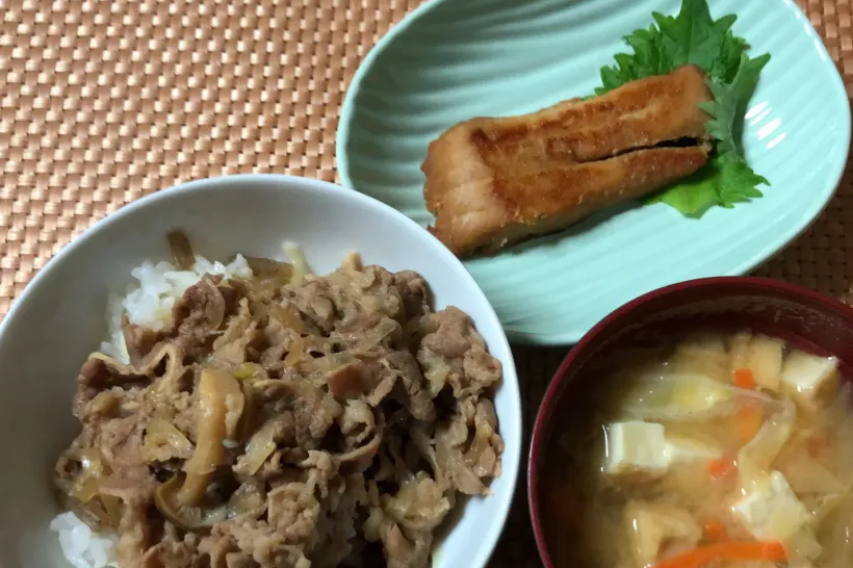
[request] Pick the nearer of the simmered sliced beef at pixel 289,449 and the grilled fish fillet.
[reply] The simmered sliced beef
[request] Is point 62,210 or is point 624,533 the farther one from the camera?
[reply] Point 62,210
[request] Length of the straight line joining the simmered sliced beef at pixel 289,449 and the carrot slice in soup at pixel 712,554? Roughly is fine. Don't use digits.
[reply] One hundred twelve millimetres
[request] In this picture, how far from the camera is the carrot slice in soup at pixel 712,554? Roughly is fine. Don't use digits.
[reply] Two hundred sixty-six millimetres
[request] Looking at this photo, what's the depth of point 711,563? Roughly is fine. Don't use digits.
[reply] Two hundred sixty-five millimetres
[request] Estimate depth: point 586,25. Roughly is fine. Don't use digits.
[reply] Three hundred sixty-one millimetres
